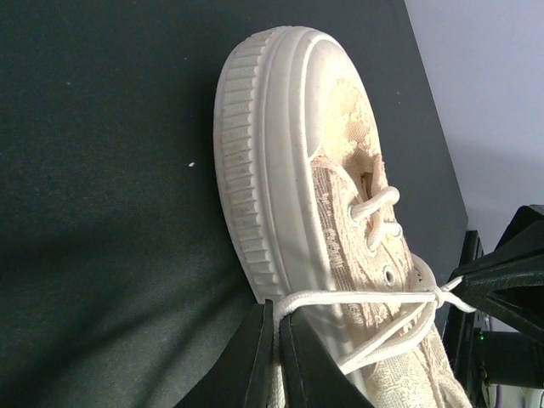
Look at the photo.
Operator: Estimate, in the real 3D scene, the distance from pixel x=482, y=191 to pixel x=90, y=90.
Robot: around 0.700 m
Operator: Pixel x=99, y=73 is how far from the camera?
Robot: around 0.113 m
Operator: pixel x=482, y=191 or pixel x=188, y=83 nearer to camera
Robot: pixel x=188, y=83
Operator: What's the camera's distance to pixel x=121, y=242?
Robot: around 0.108 m
